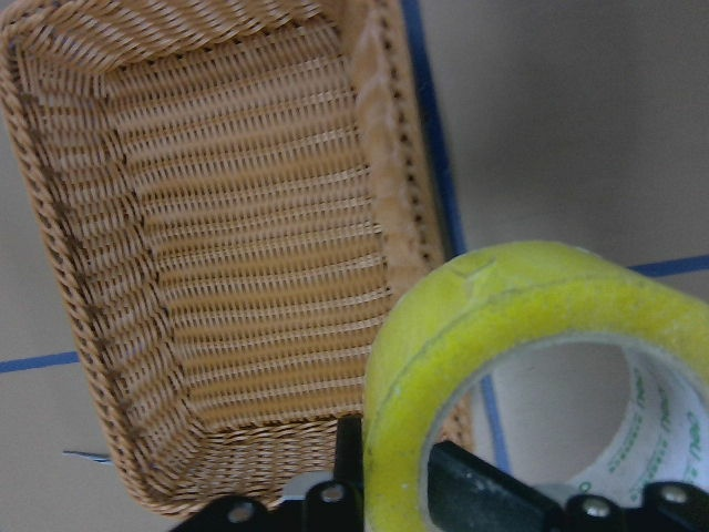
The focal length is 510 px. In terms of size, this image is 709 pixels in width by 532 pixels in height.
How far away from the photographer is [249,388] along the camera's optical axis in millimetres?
386

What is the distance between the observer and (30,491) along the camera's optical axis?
45.8cm

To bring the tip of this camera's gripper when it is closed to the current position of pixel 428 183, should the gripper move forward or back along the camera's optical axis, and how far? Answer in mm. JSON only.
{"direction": "forward", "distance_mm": 124}

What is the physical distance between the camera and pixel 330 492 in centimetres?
11.3

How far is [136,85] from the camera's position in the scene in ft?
1.139

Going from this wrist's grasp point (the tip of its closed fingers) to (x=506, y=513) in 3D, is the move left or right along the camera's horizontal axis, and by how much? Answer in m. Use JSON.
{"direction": "right", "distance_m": 0.018}

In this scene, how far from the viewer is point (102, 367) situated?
13.40 inches

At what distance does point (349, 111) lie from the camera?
332 millimetres

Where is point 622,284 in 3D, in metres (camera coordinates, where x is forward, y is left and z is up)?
(0.119, -0.061, -0.004)

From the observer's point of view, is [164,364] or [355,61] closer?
[355,61]

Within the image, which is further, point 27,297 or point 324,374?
point 27,297

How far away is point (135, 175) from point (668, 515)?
35.9 centimetres

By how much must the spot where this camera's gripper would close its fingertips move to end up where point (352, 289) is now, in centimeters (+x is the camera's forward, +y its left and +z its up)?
(19.7, 1.6, 4.2)

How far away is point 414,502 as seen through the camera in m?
0.131

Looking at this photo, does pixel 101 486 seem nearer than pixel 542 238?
No

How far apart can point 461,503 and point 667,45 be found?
30.6 centimetres

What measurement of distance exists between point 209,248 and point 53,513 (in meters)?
0.304

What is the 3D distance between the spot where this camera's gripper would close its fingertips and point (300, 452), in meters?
0.230

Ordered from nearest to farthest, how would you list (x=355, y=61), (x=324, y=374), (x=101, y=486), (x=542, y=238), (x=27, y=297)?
1. (x=355, y=61)
2. (x=542, y=238)
3. (x=324, y=374)
4. (x=27, y=297)
5. (x=101, y=486)

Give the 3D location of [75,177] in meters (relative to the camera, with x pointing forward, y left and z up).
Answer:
(0.336, 0.184, 0.059)

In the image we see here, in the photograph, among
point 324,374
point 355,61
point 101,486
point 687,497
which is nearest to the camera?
point 687,497

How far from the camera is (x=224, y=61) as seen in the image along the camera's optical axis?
336mm

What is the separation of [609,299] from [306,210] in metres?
0.253

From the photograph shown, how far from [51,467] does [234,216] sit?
0.292 meters

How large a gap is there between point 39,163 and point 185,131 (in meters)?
0.090

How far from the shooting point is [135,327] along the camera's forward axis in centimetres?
36.4

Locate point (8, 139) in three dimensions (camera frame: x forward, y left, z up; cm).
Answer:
(38.1, 26.0, 9.6)
